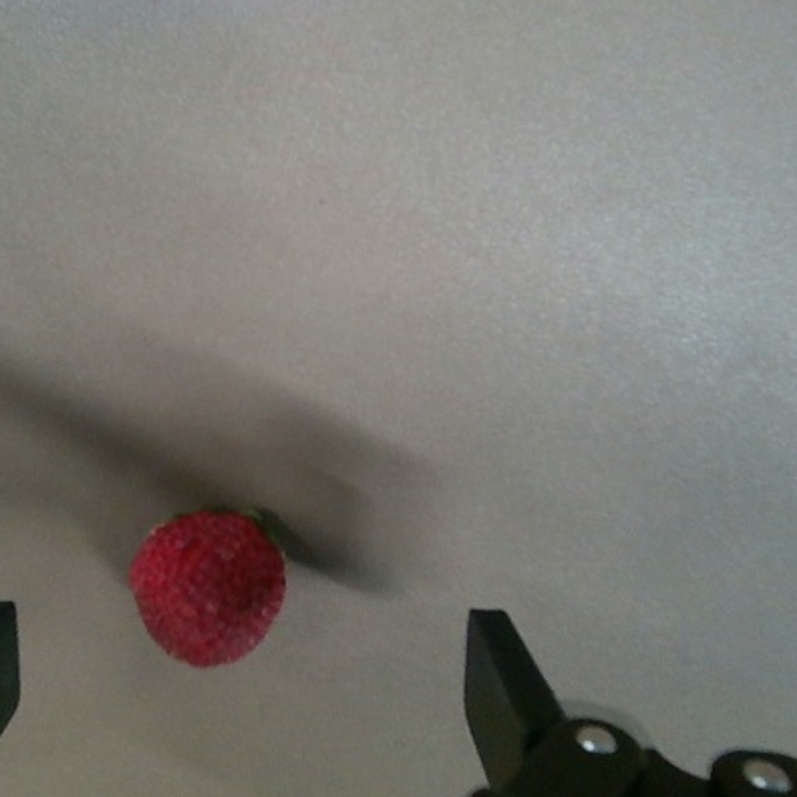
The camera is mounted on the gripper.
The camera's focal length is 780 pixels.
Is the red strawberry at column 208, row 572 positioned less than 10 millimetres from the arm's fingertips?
nope
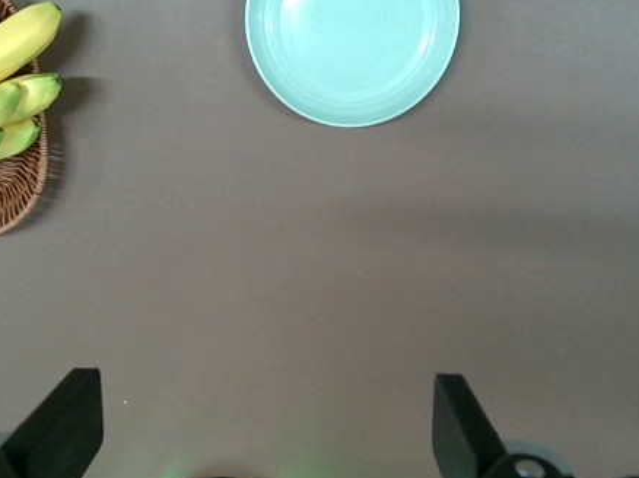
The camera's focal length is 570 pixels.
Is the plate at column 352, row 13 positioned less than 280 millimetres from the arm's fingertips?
nope
